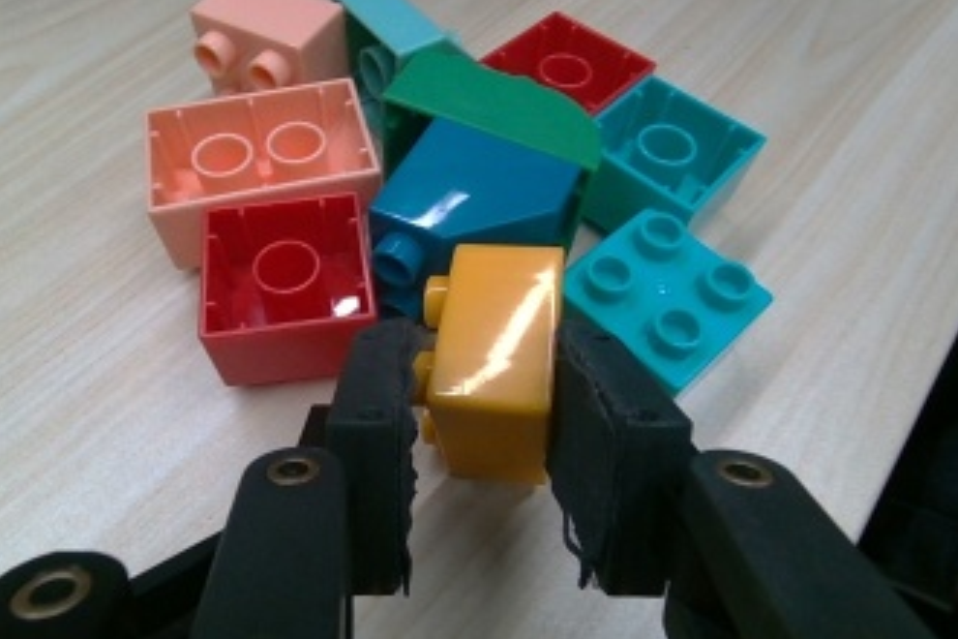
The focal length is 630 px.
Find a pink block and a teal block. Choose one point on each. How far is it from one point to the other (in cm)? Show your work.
Pink block: pixel (254, 155), depth ≈ 13.7 cm
Teal block: pixel (666, 291), depth ≈ 12.1 cm
Gap across the image ≈ 8.9 cm
Depth gap = 13.7 − 12.1 = 1.6 cm
Straight-line distance = √(gap across the image² + depth gap²) = √(8.9² + 1.6²) = 9.0 cm
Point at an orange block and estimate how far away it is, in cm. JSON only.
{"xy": [489, 355], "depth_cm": 9.0}
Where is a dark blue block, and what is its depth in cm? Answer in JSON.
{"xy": [471, 213], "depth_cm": 11.6}
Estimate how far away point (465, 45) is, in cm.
19.4
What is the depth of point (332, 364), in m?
0.12
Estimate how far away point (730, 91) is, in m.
0.18
